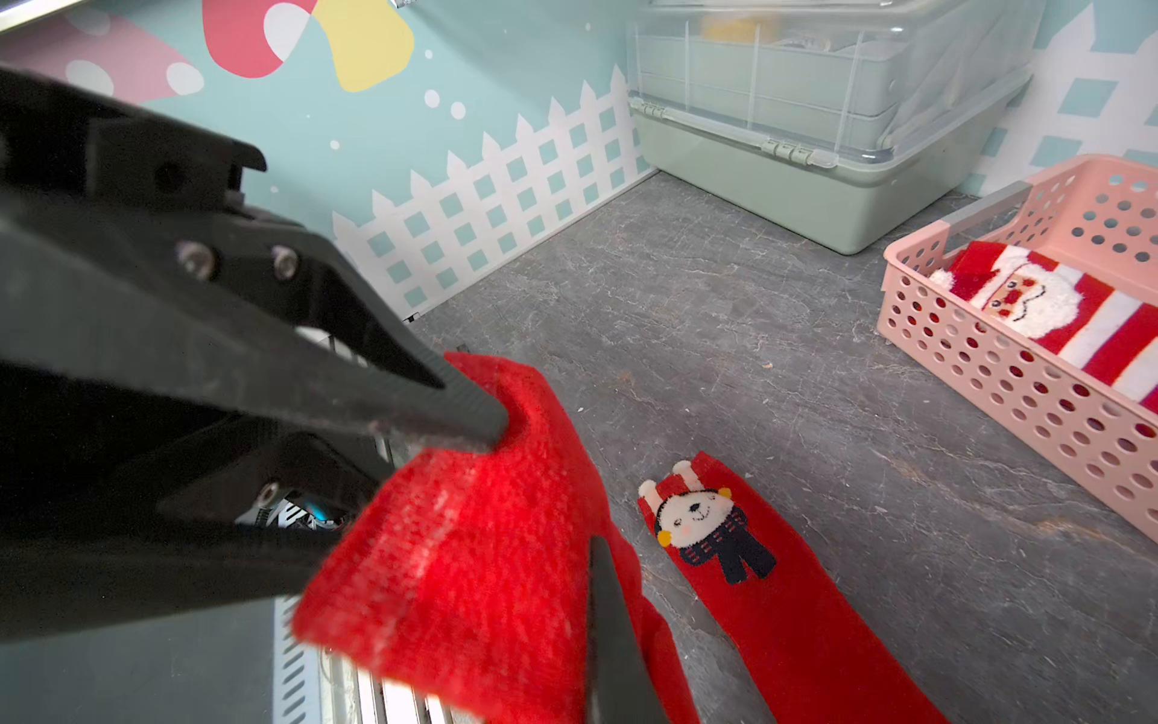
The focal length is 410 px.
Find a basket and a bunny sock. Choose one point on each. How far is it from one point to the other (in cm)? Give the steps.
Basket: pixel (1002, 401), depth ≈ 30.2 cm
Bunny sock: pixel (783, 614), depth ≈ 27.1 cm
Gap in the image plane ≈ 22.2 cm
Depth gap = 30.2 - 27.1 = 3.1 cm
Distance = sqrt(gap in the image plane^2 + depth gap^2) = sqrt(22.2^2 + 3.1^2) = 22.4 cm
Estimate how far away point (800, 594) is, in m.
0.275
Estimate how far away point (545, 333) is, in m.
0.519
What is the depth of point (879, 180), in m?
0.385
